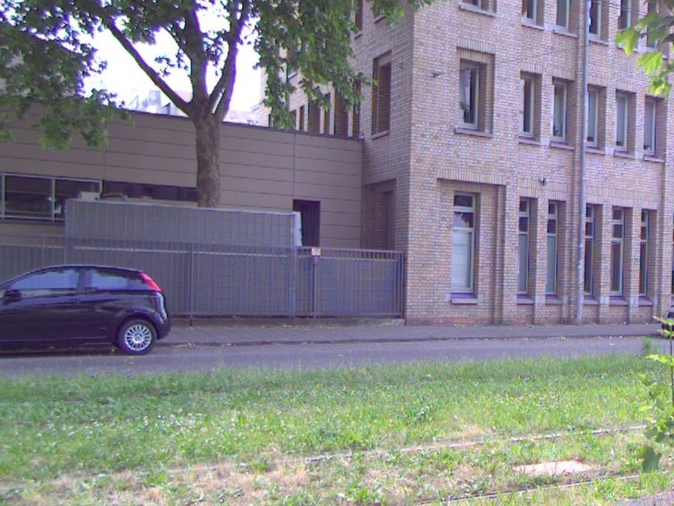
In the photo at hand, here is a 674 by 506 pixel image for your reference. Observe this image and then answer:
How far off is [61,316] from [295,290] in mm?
7257

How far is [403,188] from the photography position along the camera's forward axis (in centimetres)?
2134

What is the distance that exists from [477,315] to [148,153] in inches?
384

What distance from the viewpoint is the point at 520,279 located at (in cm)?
2332

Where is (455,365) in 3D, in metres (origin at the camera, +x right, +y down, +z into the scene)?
(1.69, 1.54, 11.13)

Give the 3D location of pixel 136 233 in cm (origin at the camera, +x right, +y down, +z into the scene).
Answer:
(-435, -41, 1868)

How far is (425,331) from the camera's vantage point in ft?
60.4

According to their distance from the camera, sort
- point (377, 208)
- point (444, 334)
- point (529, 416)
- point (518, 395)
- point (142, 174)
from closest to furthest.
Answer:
1. point (529, 416)
2. point (518, 395)
3. point (444, 334)
4. point (142, 174)
5. point (377, 208)

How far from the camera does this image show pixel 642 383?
10.6 feet

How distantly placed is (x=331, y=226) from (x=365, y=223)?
1021mm

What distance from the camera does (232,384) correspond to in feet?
30.4

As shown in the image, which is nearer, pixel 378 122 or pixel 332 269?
pixel 332 269

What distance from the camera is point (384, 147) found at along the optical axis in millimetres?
22449

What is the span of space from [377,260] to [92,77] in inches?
357

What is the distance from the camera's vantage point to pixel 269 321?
1977 centimetres

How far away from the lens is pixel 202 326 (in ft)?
59.0

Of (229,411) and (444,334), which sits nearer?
(229,411)

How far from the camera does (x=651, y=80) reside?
323 cm

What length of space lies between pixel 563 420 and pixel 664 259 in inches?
766

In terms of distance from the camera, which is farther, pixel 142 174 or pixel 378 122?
pixel 378 122

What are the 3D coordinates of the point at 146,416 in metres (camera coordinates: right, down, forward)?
(-1.64, 1.39, 7.34)

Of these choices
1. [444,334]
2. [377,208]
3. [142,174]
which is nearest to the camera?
[444,334]

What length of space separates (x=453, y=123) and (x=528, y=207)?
3.55 meters
